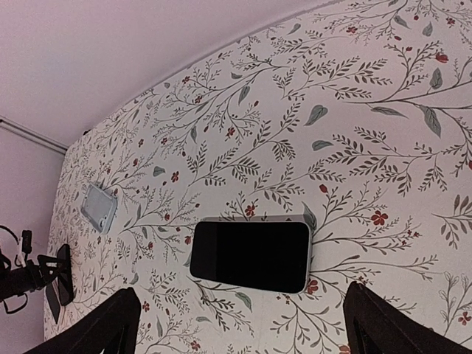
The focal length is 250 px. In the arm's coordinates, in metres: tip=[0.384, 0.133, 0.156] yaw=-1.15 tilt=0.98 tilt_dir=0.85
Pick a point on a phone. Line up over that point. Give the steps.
Phone: at (264, 256)
Spot straight below the gripper: (325, 285)
Gap right in the image ≈ -0.057 m
Gap up in the image ≈ 0.033 m
Image right, in the arm's axes = (cos(yaw), sin(yaw)) = (cos(-1.15), sin(-1.15)) = (0.408, -0.913)
Image up, in the arm's axes = (-sin(yaw), cos(yaw)) = (0.913, 0.408)
Move = gap right × image right + gap up × image up = -0.057 × (0.408, -0.913) + 0.033 × (0.913, 0.408) = (0.007, 0.066) m
New position = tip + move = (0.384, 0.133) + (0.007, 0.066) = (0.391, 0.199) m
Length of the move = √(0.007² + 0.066²) = 0.066 m
Already lined up (within 0.02 m)? 0.066 ≥ 0.02, so no
